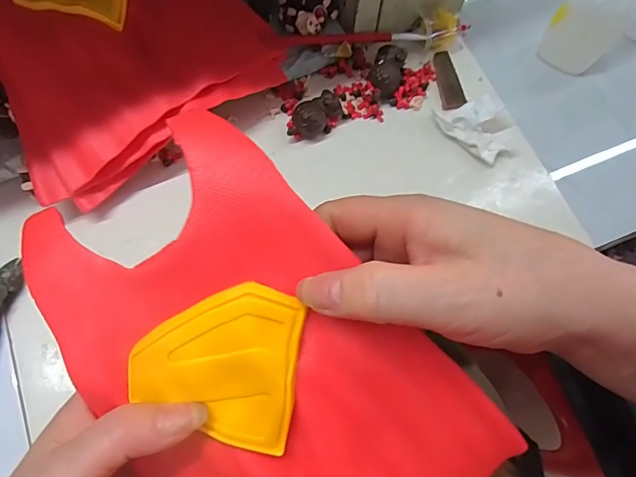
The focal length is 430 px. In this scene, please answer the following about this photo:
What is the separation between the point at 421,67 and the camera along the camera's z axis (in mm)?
357

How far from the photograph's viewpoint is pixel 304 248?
0.585 feet

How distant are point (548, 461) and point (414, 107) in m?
0.644

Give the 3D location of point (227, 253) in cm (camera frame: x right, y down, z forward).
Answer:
(-3.7, 0.6, 17.4)

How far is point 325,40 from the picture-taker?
33.9 cm

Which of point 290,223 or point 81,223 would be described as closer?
point 290,223

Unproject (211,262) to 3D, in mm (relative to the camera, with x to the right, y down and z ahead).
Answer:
(-43, 10, 174)

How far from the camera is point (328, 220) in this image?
0.620 ft

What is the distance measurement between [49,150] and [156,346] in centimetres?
18.5

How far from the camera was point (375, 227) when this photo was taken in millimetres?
183

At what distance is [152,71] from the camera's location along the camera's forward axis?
0.292 meters

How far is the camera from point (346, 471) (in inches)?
7.44

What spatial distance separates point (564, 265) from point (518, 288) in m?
0.020

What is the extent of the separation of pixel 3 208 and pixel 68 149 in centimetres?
8.2

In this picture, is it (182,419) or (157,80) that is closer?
(182,419)

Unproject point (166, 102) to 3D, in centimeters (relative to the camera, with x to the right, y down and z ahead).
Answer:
(-10.0, -9.0, 28.6)

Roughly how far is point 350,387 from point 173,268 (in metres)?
0.090

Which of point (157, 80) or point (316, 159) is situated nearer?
point (157, 80)

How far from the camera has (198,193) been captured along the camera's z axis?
0.555 ft

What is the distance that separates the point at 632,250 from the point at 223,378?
63.9cm

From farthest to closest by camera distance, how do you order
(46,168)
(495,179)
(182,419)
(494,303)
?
(495,179), (46,168), (182,419), (494,303)

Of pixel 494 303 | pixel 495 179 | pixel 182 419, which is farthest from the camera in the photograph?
pixel 495 179

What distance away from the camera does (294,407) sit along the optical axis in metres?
0.183
